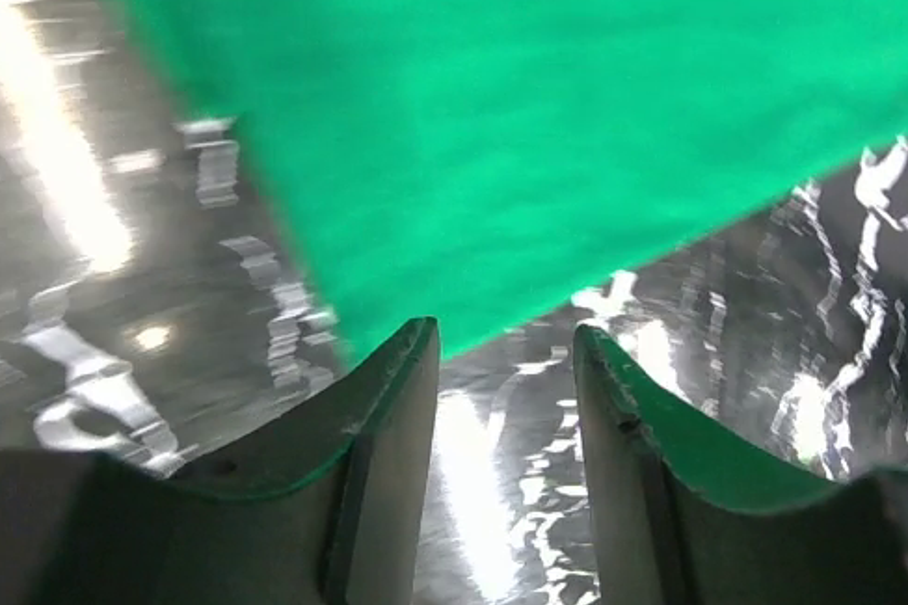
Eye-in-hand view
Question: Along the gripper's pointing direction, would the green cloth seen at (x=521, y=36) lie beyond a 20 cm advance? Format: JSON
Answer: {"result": false}

